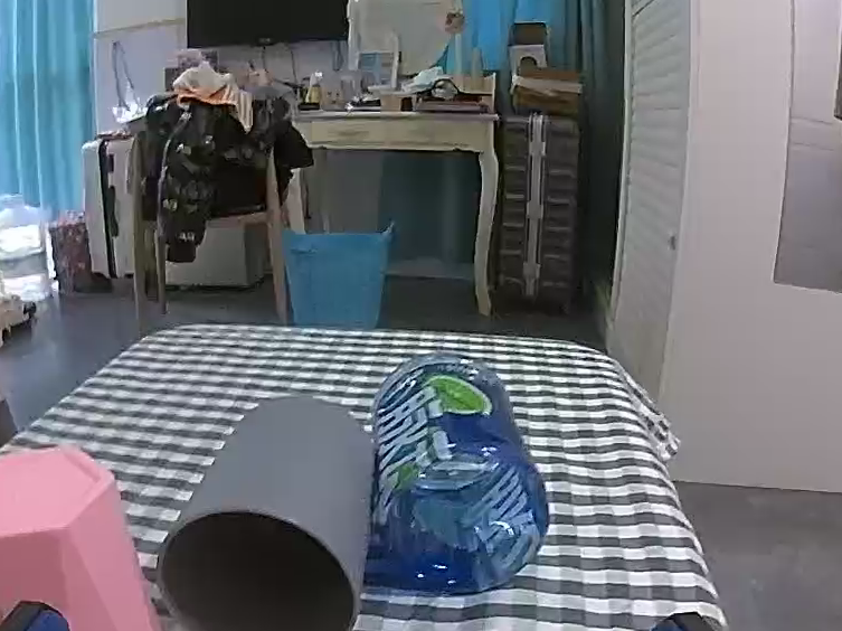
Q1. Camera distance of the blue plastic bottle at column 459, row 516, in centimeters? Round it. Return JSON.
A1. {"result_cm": 26}

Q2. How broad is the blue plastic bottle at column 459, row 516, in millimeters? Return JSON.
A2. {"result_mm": 64}

